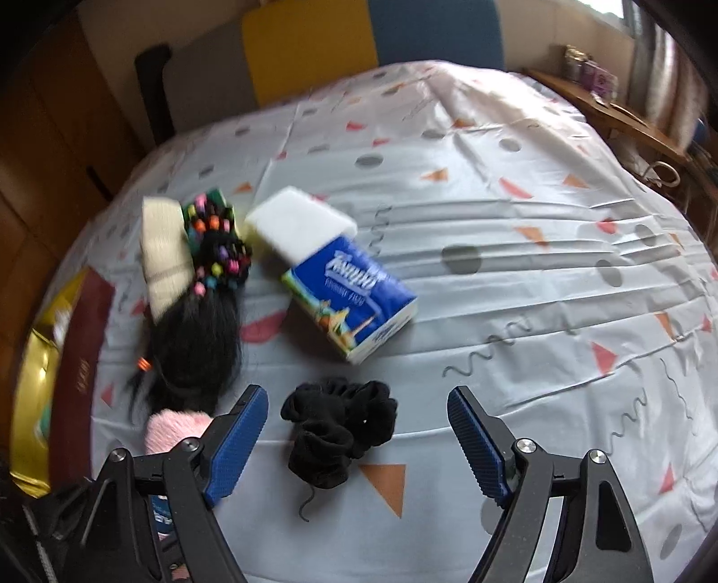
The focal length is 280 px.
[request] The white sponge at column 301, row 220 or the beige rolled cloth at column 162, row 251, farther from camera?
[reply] The white sponge
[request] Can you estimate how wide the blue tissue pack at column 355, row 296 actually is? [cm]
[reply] Roughly 5.2 cm
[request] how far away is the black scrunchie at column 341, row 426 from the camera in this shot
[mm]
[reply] Roughly 106 mm
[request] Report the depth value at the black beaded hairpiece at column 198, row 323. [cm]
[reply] Roughly 15.6 cm
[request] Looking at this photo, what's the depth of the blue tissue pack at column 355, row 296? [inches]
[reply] Roughly 6.2 in
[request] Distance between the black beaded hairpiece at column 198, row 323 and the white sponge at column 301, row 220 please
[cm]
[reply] Roughly 11.3 cm
